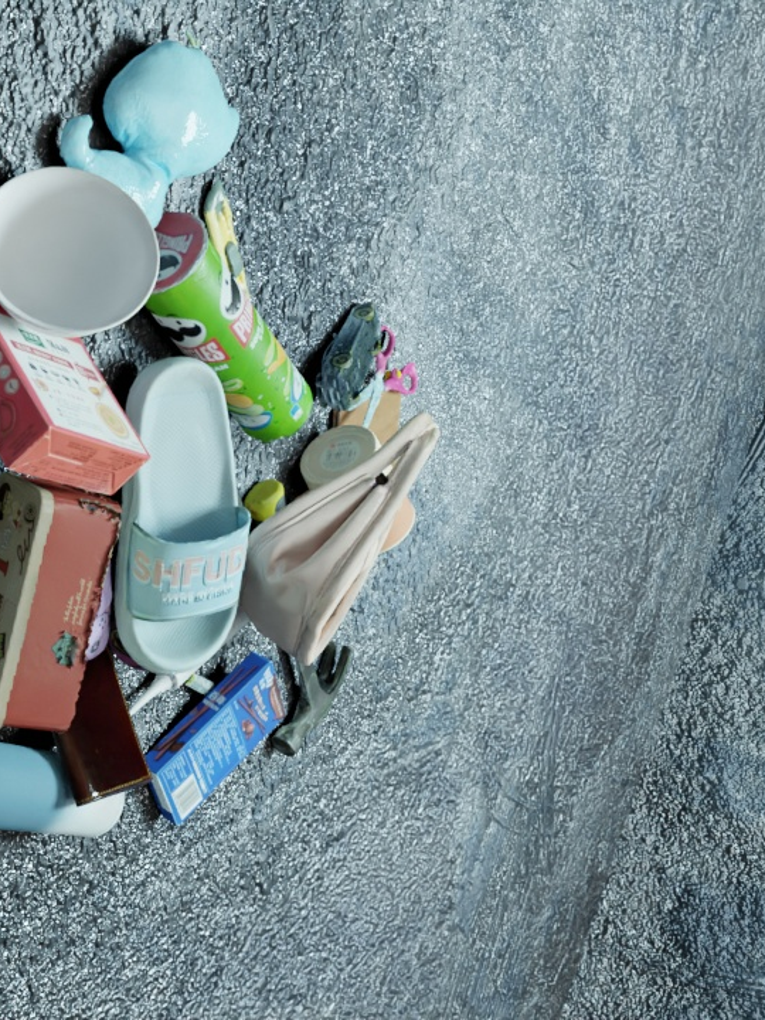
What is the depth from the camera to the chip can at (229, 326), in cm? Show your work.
Edges: (156, 227), (309, 418)
Physical size across the view ≈ 19.3 cm
Size in the image = √((309 - 156)² + (418 - 227)²) = 245 px
Focal length ≈ 1300 px
Distance from the camera = focal length · physical size / size in the image = 1300 · 19.3 / 245 = 102.4 cm
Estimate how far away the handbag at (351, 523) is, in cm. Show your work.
Edges: (425, 413), (288, 654)
Physical size across the view ≈ 24.0 cm
Size in the image = √((425 - 288)² + (654 - 413)²) = 277 px
Distance from the camera = focal length · physical size / size in the image = 1300 · 24.0 / 277 = 112.6 cm
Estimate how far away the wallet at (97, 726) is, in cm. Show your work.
Edges: (87, 663), (127, 790)
Physical size across the view ≈ 10.4 cm
Size in the image = √((127 - 87)² + (790 - 663)²) = 133 px
Distance from the camera = focal length · physical size / size in the image = 1300 · 10.4 / 133 = 101.7 cm
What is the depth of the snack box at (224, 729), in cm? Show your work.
Edges: (275, 674), (154, 798)
Physical size across the view ≈ 16.2 cm
Size in the image = √((275 - 154)² + (798 - 674)²) = 173 px
Distance from the camera = focal length · physical size / size in the image = 1300 · 16.2 / 173 = 121.7 cm
